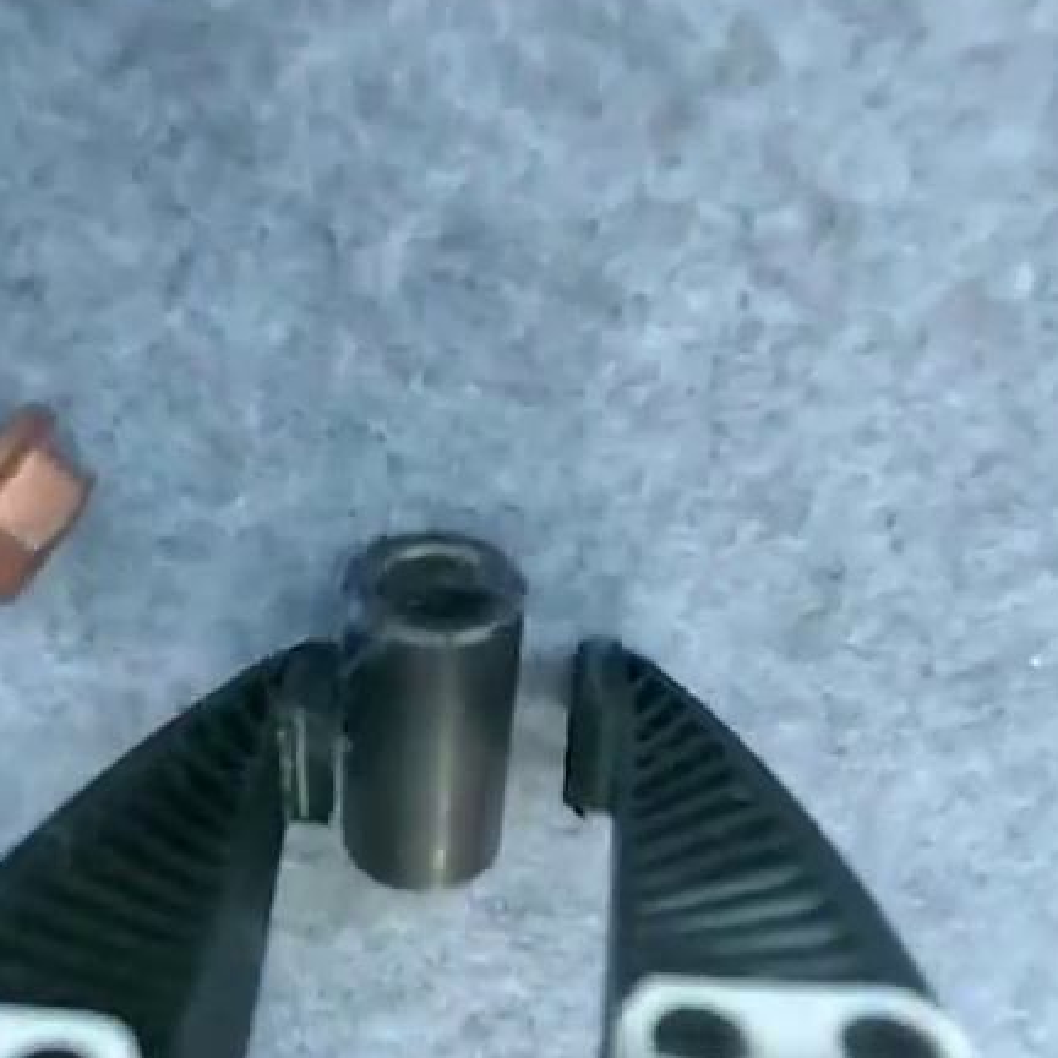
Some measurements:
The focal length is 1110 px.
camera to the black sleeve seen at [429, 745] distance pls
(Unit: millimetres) Close to 106 mm.
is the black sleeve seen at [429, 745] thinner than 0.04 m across Yes
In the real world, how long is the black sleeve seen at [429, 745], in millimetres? Estimated 37 mm.
